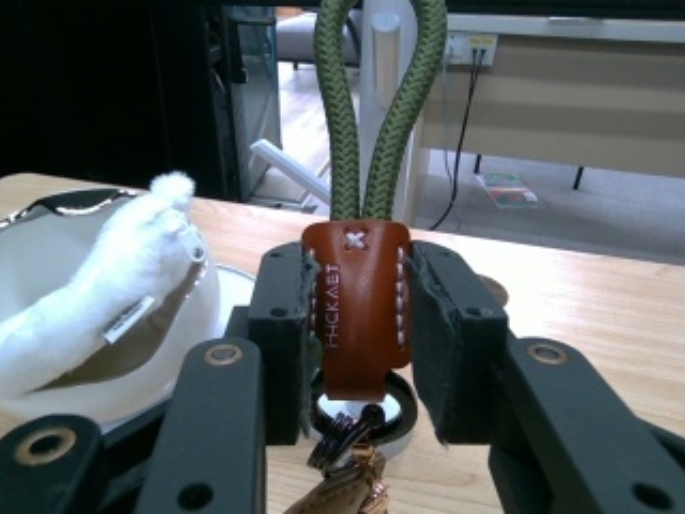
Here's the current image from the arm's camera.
Order the key fob at (356, 307) and the spot at (46, 50) by distance to the camera: which is closest? Answer in a sentence. It's the key fob at (356, 307).
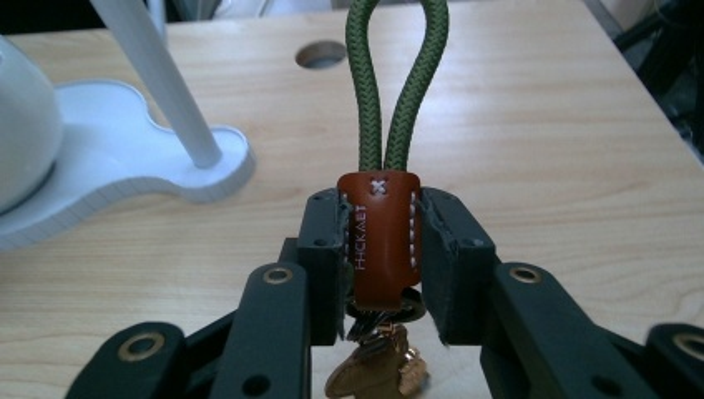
Order the keychain at (377, 238) and the upright post at (156, 85) by distance to the camera: which is closest? Answer in a sentence. It's the keychain.
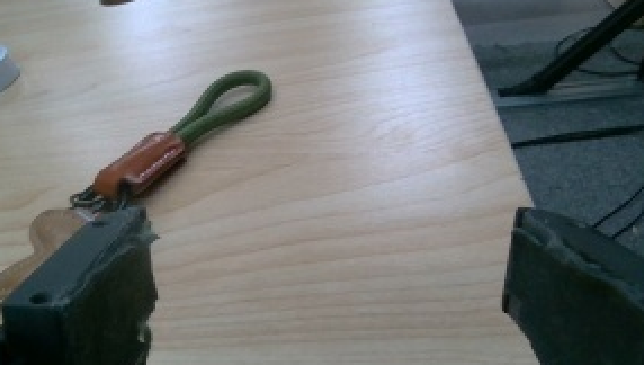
Order the keychain at (149, 165) and the spot at (48, 242) by distance to the camera: which is closest? Answer in a sentence. It's the spot at (48, 242).
